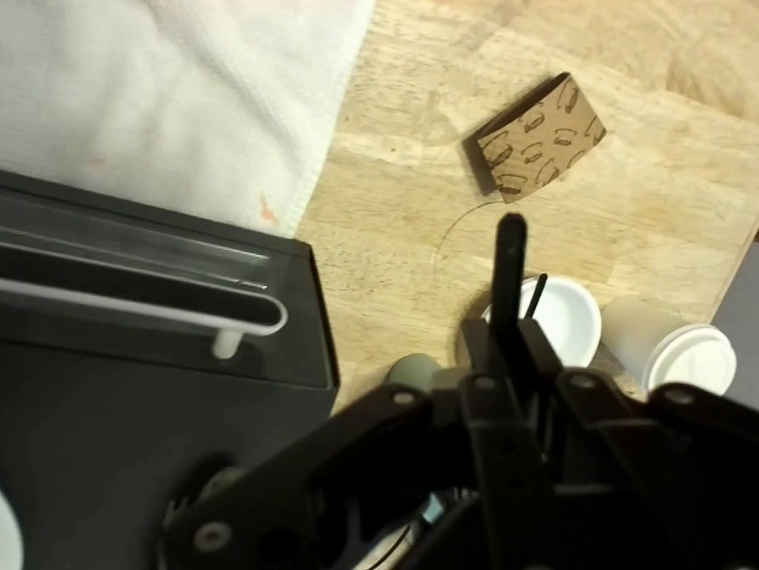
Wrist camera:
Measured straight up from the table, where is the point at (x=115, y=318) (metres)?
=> Measured up from the table, the point at (x=115, y=318) is at 0.18m.
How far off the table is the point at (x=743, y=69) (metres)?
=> Relative to the table, the height of the point at (x=743, y=69) is 0.00m.
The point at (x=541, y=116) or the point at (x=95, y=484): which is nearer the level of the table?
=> The one that's lower is the point at (x=541, y=116).
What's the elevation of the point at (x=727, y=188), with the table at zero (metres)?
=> Measured up from the table, the point at (x=727, y=188) is at 0.00m.
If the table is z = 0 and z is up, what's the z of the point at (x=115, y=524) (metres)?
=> The point at (x=115, y=524) is 0.20m above the table.
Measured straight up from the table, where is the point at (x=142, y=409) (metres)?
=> The point at (x=142, y=409) is 0.20m above the table.
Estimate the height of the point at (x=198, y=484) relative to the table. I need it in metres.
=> Relative to the table, the height of the point at (x=198, y=484) is 0.20m.
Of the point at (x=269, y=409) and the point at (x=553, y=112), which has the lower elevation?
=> Of the point at (x=269, y=409) and the point at (x=553, y=112), the point at (x=553, y=112) is lower.
